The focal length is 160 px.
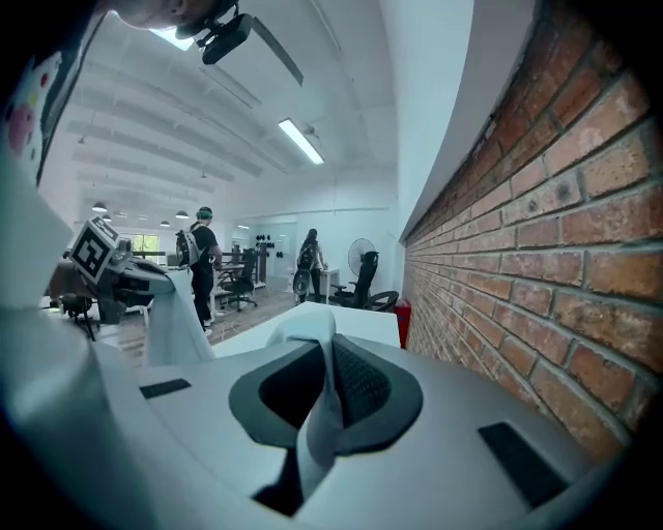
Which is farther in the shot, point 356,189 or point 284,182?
point 284,182

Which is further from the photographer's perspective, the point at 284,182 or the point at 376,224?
the point at 284,182

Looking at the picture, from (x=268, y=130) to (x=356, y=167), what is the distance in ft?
6.863

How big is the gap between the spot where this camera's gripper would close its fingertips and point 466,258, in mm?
641

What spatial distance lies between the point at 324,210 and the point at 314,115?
208.3 centimetres

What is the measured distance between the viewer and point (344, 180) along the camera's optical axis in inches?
138.75

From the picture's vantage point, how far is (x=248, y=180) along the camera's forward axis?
15.234 ft

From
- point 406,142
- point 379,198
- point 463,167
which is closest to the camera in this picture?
point 463,167

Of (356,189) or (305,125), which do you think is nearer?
(305,125)

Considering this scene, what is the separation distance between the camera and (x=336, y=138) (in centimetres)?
250.6

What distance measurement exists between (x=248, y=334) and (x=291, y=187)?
424.8cm

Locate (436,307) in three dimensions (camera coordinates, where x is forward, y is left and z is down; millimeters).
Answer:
(783, -594, 277)

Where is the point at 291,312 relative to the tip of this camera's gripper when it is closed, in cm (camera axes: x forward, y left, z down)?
(76.3, 23.2, 25.2)

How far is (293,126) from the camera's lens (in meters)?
1.792

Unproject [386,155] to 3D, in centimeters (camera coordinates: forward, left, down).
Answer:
(278.3, -110.9, -213.6)

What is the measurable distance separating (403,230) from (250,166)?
4521mm

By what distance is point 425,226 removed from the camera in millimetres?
1247

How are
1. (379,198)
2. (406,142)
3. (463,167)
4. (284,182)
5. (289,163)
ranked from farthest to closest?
(284,182) → (289,163) → (379,198) → (406,142) → (463,167)

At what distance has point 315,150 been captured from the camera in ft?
7.848

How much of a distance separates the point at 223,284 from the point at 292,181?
123.90 inches

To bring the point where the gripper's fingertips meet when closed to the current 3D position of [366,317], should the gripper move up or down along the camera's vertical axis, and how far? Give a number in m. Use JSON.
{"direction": "down", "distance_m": 0.272}

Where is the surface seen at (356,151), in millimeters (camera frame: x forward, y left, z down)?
(2859, -498, -2244)

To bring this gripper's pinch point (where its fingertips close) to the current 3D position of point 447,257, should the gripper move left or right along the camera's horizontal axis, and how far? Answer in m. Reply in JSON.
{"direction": "right", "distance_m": 0.591}

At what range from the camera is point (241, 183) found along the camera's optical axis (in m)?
4.765

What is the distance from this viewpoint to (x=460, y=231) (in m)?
0.550

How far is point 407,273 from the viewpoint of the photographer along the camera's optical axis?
7.801ft

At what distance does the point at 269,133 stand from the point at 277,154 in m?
0.805
